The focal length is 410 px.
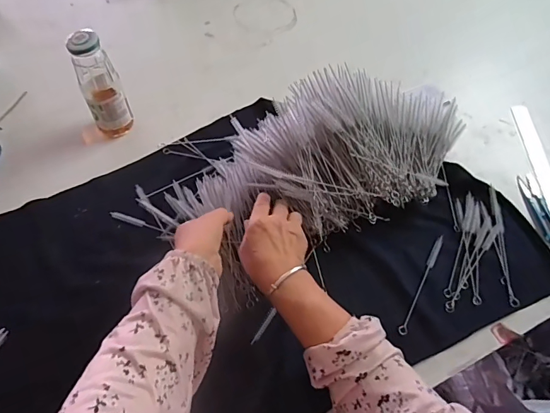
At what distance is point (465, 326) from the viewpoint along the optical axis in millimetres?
525

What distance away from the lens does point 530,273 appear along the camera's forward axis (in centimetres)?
56.3

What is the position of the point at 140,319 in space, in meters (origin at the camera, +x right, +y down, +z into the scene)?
(-0.113, 0.095, 0.347)

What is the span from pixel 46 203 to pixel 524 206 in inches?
28.33

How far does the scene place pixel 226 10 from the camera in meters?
0.89

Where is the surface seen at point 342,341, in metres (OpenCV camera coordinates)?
(0.063, 0.128, 0.389)

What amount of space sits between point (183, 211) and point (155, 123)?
20.5 centimetres

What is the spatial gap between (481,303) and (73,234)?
561 millimetres

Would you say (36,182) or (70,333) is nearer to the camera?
(70,333)

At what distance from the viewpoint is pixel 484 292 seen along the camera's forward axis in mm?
546

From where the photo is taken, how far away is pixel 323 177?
0.55m

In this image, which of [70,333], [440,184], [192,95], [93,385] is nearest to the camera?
[93,385]

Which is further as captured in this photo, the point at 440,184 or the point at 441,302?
the point at 440,184

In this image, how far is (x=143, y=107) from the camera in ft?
2.38

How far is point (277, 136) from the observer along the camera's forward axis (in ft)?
1.82

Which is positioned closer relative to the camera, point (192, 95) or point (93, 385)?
point (93, 385)

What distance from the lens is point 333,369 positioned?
0.39 m

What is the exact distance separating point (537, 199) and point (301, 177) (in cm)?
38.4

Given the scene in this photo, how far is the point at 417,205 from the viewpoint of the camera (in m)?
0.60

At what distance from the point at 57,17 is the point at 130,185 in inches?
19.63

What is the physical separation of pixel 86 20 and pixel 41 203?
1.530 feet

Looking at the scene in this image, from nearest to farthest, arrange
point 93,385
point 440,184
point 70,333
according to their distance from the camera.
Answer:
point 93,385
point 70,333
point 440,184

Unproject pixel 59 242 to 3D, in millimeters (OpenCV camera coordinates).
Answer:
(-299, 50, 573)
